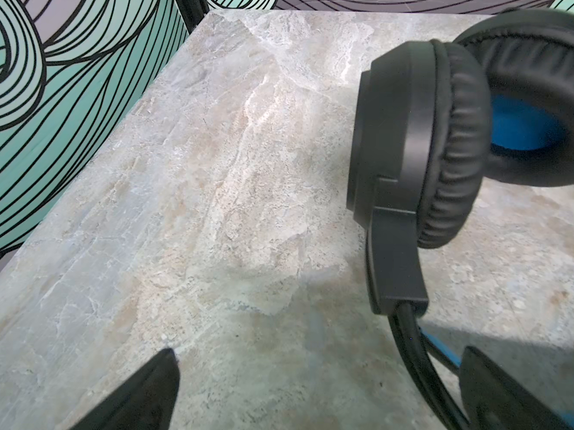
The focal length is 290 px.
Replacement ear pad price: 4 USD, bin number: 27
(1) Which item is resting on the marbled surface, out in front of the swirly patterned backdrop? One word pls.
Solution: Headphones
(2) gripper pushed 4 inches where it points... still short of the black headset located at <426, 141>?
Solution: no
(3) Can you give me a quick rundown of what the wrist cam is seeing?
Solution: A black over-ear headset with blue inside the ear cup is lying on a stone-look surface with mottled grey, beige and white tones. Behind it there's a pattern of black curvy lines on mint green and grey. Dark, blurry gripper tips poke in at the bottom edge.
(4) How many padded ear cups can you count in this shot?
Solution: There are two padded ear cups.
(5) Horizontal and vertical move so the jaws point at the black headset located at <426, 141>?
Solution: right 1.7 inches, then up 2.1 inches
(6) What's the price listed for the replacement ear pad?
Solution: The replacement ear pad is listed at 4 USD.
